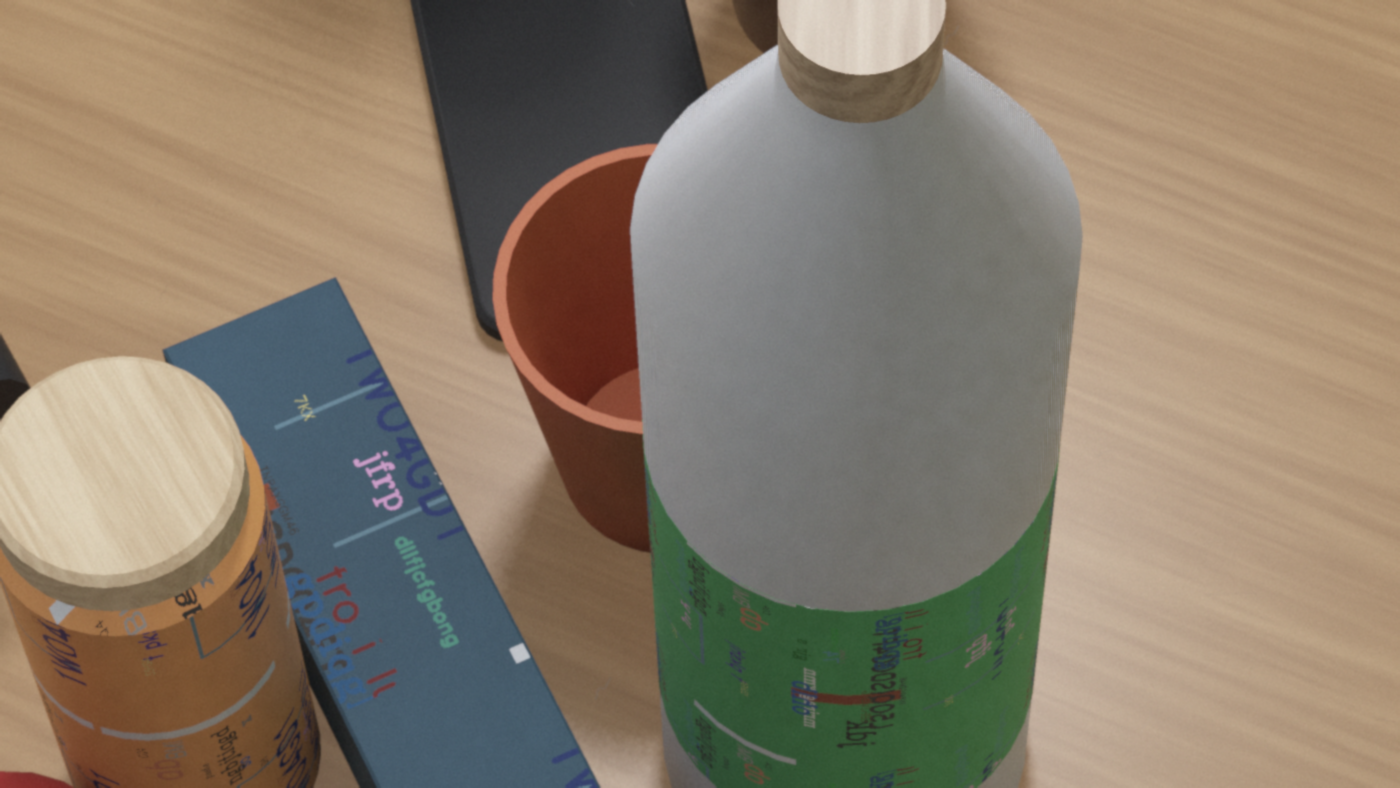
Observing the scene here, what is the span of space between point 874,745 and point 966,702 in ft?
0.073

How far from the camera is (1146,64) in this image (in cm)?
113.9

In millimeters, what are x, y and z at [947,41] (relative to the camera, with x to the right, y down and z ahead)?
(65, -93, 1144)

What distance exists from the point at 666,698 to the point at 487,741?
0.144 feet

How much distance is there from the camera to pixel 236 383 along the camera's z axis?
1.054 metres

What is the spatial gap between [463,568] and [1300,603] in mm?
206

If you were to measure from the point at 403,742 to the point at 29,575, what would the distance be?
0.128m

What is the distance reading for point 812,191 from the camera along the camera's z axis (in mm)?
797

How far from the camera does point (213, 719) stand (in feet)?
3.155

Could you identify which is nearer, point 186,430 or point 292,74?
point 186,430

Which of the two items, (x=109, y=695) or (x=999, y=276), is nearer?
(x=999, y=276)

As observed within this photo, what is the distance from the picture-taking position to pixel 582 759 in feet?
3.292

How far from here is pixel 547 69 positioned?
1132mm

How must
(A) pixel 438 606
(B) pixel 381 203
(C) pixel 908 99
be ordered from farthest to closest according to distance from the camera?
(B) pixel 381 203 → (A) pixel 438 606 → (C) pixel 908 99

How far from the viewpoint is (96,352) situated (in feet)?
3.619

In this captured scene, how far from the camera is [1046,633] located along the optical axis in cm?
105.9

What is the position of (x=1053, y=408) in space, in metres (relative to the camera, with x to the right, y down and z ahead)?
(0.071, 0.003, 0.867)

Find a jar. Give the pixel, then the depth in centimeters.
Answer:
(151, 584), 90.4 centimeters
